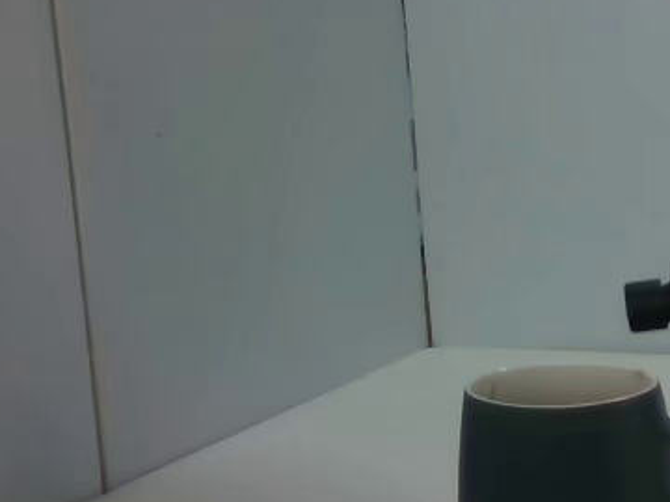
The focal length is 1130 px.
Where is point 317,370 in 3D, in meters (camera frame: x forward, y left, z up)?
(0.865, 0.014, -0.092)

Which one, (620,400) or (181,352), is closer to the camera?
(620,400)

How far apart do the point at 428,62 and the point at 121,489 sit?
468 mm

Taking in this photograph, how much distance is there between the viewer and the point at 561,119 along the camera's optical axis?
913 millimetres

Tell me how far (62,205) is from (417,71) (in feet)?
1.385

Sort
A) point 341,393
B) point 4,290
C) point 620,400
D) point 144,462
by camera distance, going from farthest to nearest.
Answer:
1. point 341,393
2. point 144,462
3. point 4,290
4. point 620,400

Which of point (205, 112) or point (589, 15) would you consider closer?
point (205, 112)

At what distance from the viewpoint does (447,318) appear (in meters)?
1.008

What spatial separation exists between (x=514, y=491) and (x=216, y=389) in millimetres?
342

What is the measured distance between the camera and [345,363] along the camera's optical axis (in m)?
0.900

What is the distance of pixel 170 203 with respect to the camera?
0.727 metres

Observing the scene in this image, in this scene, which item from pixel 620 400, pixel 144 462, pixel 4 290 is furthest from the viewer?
pixel 144 462

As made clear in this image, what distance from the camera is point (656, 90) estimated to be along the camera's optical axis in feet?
2.838

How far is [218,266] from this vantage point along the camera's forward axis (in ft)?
2.515

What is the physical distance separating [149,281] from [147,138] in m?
0.090

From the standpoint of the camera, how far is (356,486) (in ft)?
2.128

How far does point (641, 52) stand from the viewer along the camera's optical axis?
0.866 meters

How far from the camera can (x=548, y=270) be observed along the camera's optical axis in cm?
94.4

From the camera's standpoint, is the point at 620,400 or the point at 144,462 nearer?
the point at 620,400

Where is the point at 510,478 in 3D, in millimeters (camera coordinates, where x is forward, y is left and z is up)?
(461, -71, -92)

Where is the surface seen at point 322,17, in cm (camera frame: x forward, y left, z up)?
(87.2, 0.9, 18.1)

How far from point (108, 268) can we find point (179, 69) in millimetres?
144

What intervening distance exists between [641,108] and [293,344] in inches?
12.67
